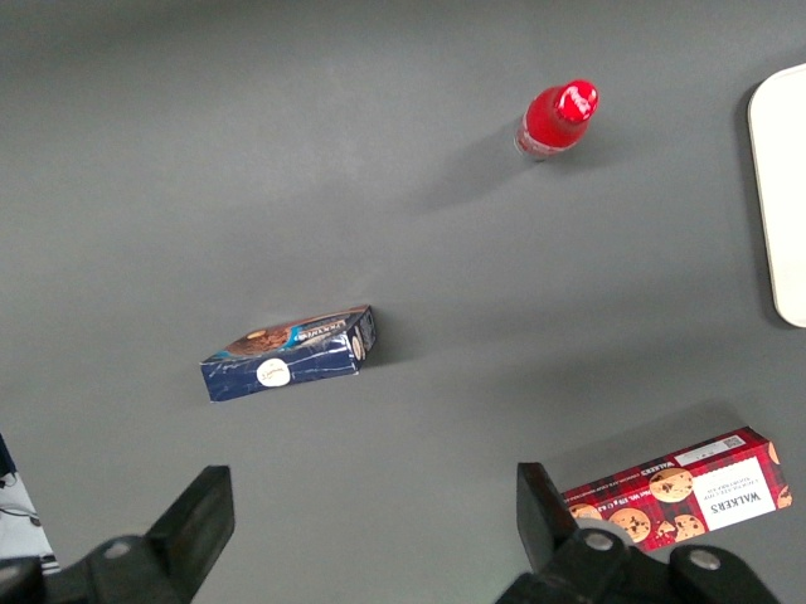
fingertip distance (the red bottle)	366 millimeters
